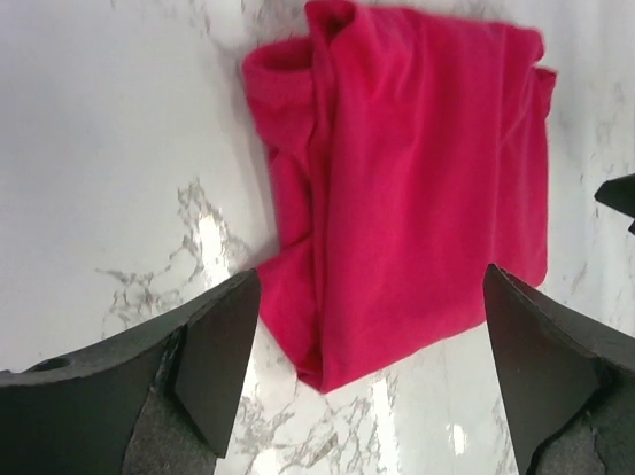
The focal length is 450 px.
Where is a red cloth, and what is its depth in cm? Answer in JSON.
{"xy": [399, 117], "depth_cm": 23.6}
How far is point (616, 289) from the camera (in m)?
0.53
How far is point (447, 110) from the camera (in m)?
0.25
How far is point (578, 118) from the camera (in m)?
0.41
